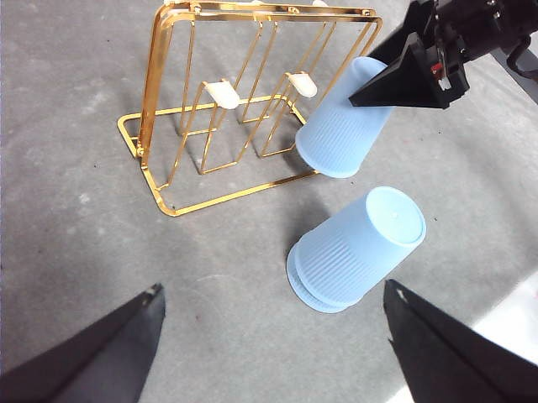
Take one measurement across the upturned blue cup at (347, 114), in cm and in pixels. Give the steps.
Real span: about 6.8 cm
Edge pixels: (324, 97), (377, 137)
Span in the image = sqrt((377 - 324)^2 + (137 - 97)^2) = 66 px
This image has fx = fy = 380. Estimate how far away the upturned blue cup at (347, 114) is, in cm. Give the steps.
Depth = focal length * real span / span in the image = 380 * 6.8 / 66 = 39.2 cm
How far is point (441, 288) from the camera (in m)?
0.455
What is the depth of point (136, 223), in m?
0.355
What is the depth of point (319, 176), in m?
0.477
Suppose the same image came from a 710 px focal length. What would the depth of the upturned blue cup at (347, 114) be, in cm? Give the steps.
Depth = focal length * real span / span in the image = 710 * 6.8 / 66 = 73.2 cm
